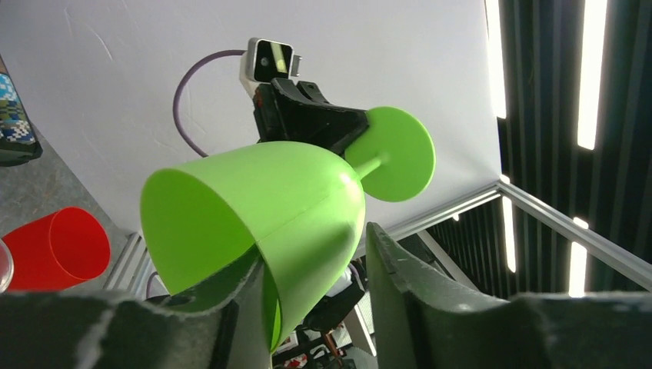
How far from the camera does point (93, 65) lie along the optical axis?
611 mm

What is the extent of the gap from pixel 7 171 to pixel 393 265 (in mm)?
647

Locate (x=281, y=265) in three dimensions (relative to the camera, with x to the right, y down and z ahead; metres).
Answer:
(-0.018, 0.028, 0.117)

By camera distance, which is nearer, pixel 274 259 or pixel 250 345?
pixel 250 345

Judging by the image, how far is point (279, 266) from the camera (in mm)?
116

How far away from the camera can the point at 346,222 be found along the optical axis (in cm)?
15.2

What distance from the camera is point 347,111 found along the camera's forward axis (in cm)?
25.3

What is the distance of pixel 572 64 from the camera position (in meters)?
1.801

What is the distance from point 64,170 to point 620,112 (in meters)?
2.254

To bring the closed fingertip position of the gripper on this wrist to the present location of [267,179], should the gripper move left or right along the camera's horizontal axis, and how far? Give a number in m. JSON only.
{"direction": "left", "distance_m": 0.024}

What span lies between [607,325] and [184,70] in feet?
2.406

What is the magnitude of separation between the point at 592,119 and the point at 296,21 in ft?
6.172

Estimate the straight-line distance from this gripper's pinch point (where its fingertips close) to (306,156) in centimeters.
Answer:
3.5

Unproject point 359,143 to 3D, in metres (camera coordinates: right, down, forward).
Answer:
(0.022, -0.033, 0.258)

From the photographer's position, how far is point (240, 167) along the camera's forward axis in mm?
136

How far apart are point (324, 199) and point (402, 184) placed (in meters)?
0.119

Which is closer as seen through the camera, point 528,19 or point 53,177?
point 53,177

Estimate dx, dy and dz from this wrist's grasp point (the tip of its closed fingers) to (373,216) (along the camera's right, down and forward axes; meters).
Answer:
(0.113, 0.063, 0.737)

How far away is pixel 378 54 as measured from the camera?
720mm

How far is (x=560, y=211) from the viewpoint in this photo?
2327 millimetres

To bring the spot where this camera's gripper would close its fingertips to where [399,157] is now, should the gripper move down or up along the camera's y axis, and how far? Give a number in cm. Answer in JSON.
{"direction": "up", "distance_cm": 3.9}

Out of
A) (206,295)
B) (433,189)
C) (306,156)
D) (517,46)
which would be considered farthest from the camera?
(517,46)

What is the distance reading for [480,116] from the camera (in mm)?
841

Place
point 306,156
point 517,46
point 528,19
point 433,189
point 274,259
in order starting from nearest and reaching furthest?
1. point 274,259
2. point 306,156
3. point 433,189
4. point 528,19
5. point 517,46

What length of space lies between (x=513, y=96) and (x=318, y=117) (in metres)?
2.501

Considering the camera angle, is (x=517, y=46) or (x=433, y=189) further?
(x=517, y=46)

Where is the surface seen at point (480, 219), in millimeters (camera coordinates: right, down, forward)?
(1592, 363, 3544)
